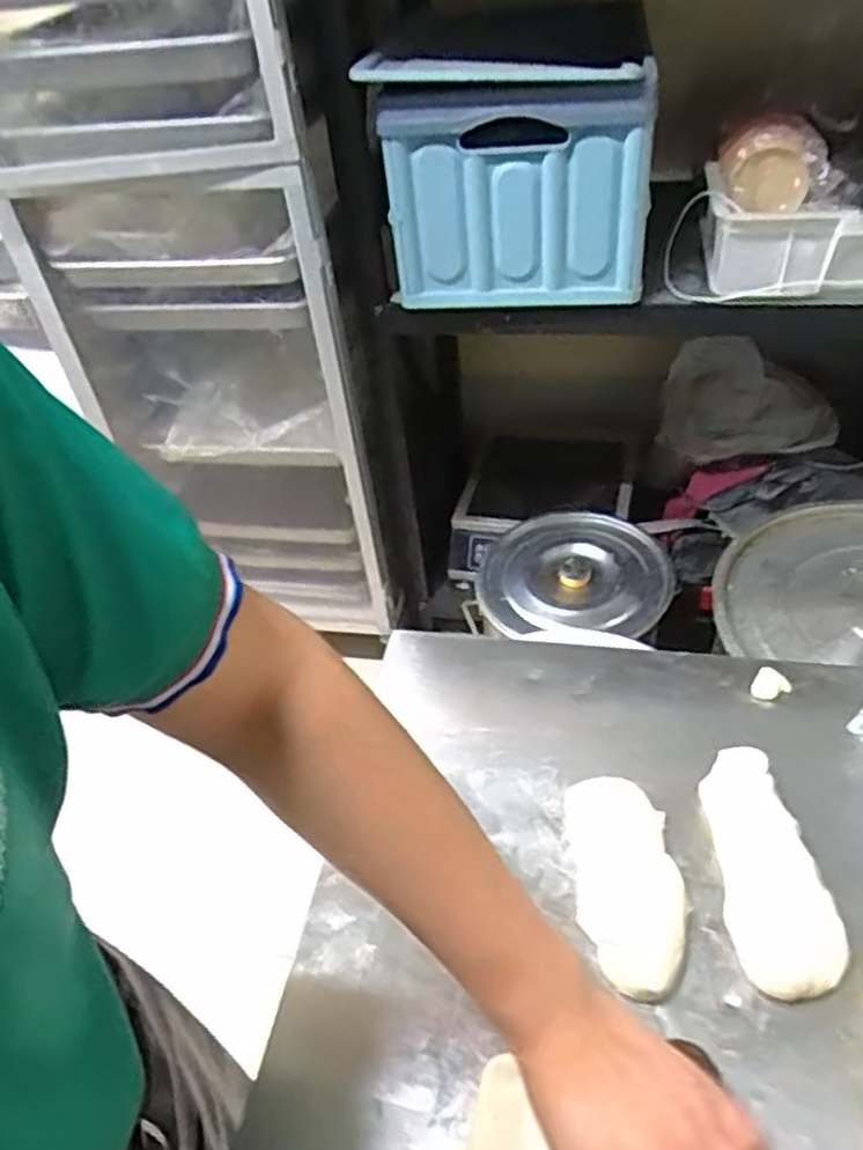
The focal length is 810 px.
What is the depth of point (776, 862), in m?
0.498
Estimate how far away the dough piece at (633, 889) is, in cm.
52.1
